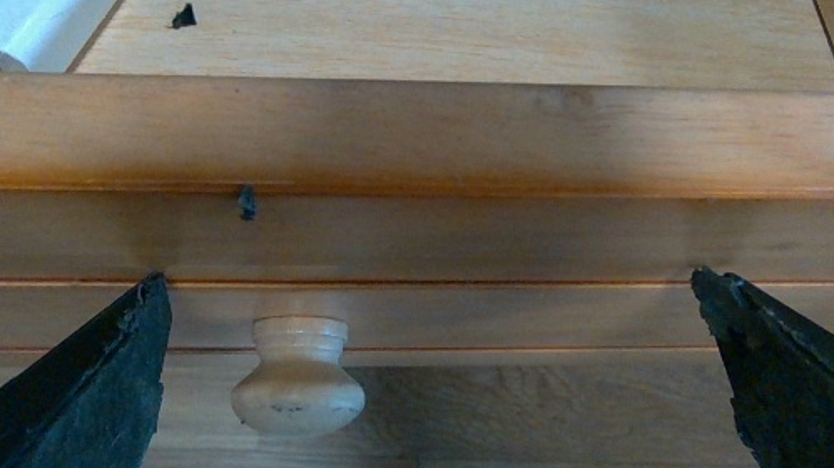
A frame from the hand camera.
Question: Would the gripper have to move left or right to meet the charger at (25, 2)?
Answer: left

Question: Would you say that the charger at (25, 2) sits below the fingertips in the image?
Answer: no

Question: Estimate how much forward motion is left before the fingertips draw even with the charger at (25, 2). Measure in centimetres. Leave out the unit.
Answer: 9.3

